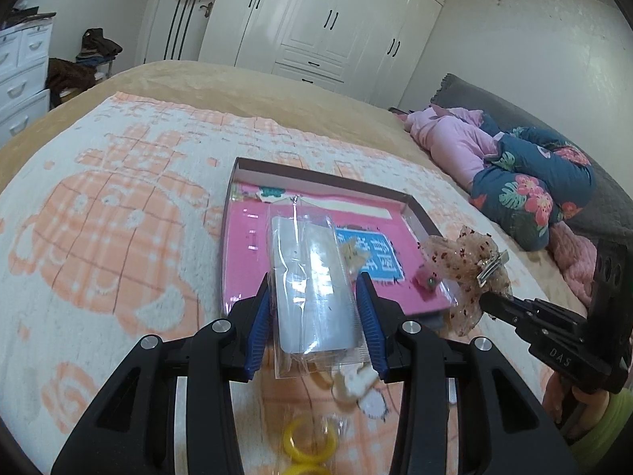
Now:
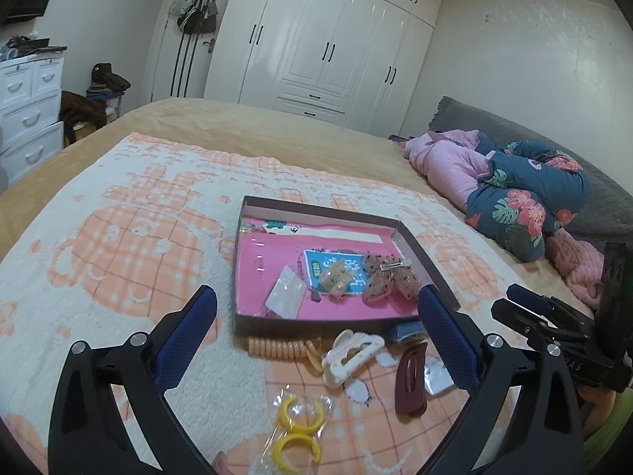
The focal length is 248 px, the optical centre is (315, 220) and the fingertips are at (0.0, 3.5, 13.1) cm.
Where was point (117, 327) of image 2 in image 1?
[77, 327]
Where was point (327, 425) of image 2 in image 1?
[339, 449]
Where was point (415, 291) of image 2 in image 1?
[429, 277]
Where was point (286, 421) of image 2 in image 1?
[291, 451]
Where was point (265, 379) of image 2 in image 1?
[262, 395]
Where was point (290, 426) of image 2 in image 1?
[296, 456]
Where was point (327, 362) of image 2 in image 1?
[340, 372]
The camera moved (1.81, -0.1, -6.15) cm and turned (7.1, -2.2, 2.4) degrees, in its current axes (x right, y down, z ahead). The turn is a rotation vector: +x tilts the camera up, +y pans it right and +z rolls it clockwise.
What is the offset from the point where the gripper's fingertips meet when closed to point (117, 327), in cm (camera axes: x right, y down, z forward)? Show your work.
Match in image 1: (77, 327)
Lens distortion: too large to triangulate
Depth by eye: about 16.5 cm
Right of the camera: about -19.3 cm
Down from the camera: about 10.3 cm
Offset = (right, down, depth) - fingertips = (-19.3, 10.3, 16.5) - (0.0, 3.5, 13.1) = (-19.3, 6.8, 3.4) cm
If I closed now, would that point be between the fingertips? no
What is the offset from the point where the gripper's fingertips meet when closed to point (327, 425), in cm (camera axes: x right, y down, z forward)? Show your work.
Match in image 1: (339, 449)
Lens distortion: too large to triangulate
Depth by eye: about 16.0 cm
Right of the camera: about 1.0 cm
Down from the camera: about 17.8 cm
Offset = (right, down, depth) - fingertips = (1.0, 17.8, 16.0) - (0.0, 3.5, 13.1) = (1.0, 14.3, 2.9) cm
If I closed now, would that point be between the fingertips? no
